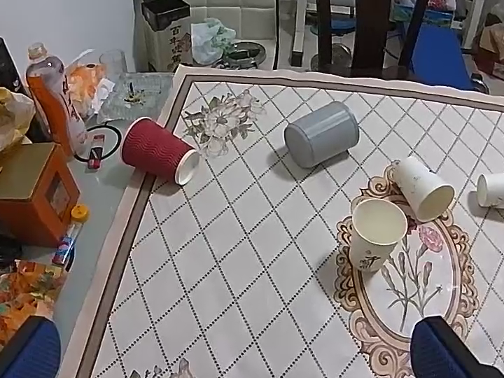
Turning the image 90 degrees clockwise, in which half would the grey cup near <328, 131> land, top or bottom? bottom
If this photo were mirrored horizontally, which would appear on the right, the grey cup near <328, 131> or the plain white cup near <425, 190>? the grey cup
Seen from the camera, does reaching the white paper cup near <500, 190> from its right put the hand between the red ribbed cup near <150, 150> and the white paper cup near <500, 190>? no
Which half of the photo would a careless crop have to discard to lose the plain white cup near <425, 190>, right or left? right
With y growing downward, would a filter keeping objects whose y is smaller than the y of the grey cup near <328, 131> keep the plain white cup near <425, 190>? no
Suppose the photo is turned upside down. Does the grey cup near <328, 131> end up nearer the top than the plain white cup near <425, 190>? no
